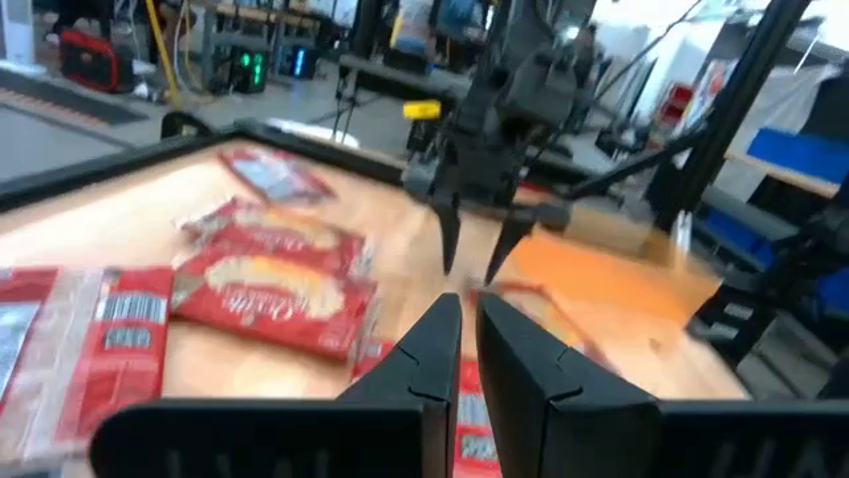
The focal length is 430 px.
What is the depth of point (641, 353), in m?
0.46
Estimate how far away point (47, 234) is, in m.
0.36
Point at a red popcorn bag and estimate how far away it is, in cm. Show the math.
Pixel: (255, 294)
Opposite edges: (177, 275), (369, 323)
Size in pixels = √((369 − 177)² + (323 − 275)²) = 198 px
Actual size ≈ 15.8 cm
Depth = focal length × actual size / size in pixels = 430 × 15.8 / 198 = 34.3 cm
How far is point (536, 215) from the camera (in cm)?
43.0
